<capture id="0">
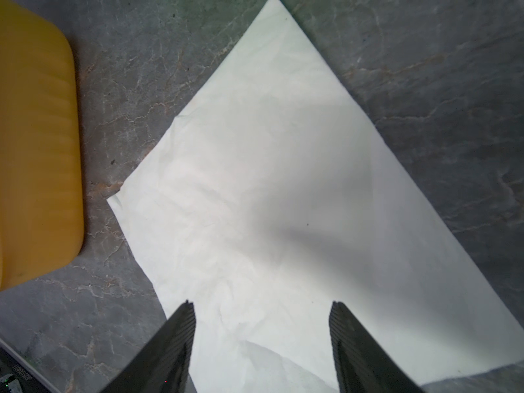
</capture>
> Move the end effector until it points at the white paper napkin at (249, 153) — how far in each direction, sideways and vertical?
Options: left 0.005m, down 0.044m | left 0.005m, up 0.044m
left 0.005m, up 0.044m
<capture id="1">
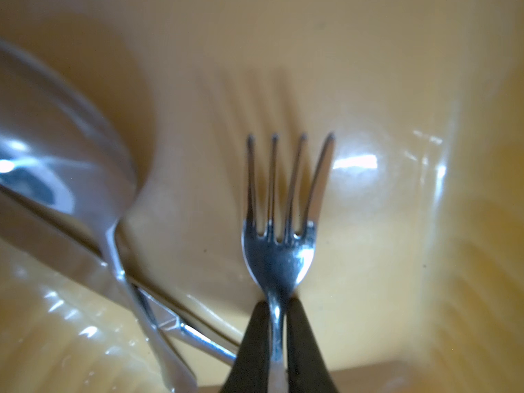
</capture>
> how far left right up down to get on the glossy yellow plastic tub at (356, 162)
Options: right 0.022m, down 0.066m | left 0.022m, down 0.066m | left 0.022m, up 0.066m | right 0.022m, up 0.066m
right 0.022m, up 0.066m
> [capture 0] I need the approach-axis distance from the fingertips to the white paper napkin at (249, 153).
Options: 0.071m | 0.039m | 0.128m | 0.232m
0.071m
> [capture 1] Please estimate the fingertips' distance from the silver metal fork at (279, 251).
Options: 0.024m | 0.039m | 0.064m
0.039m
